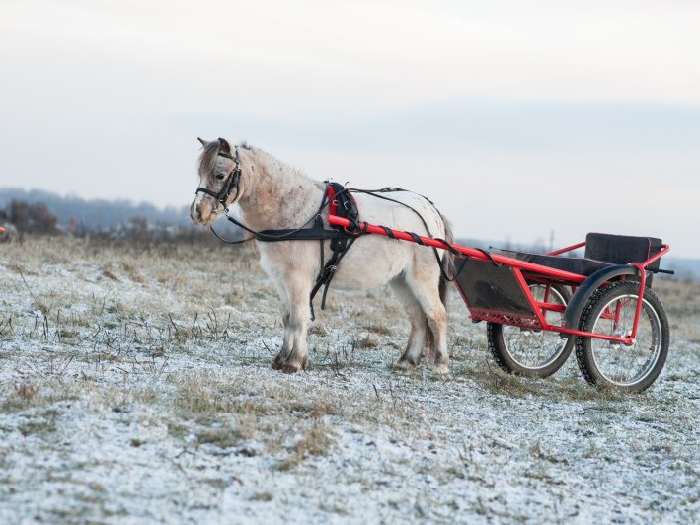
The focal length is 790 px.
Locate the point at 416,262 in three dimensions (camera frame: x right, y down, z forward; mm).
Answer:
(674, -5, 8077)

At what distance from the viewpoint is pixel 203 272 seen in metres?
15.8

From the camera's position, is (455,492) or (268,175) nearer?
(455,492)

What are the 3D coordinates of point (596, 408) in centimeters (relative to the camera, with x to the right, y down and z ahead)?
(225, 133, 724)

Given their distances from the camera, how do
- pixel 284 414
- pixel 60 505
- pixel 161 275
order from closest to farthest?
1. pixel 60 505
2. pixel 284 414
3. pixel 161 275

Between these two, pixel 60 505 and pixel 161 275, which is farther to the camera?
pixel 161 275

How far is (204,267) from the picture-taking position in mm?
16348

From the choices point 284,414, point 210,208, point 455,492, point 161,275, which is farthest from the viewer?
point 161,275

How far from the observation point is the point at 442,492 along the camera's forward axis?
4.68m

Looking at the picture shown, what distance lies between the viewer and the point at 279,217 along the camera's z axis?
24.4 feet

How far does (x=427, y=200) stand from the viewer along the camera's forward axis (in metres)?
8.57

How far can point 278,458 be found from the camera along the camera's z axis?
4848 millimetres

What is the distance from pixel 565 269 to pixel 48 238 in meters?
14.5

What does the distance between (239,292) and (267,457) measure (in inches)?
343

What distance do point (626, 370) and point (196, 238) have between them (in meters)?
15.8

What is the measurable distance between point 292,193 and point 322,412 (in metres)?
2.55

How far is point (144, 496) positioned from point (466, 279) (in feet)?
16.1

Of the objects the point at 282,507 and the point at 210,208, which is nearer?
the point at 282,507

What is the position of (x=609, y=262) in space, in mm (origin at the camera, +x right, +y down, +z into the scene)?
(2827, -5, 8644)

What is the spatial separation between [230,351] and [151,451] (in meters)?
3.86

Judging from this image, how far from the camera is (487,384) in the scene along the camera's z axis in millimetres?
7759

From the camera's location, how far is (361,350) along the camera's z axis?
31.0ft

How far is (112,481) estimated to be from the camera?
14.1 ft
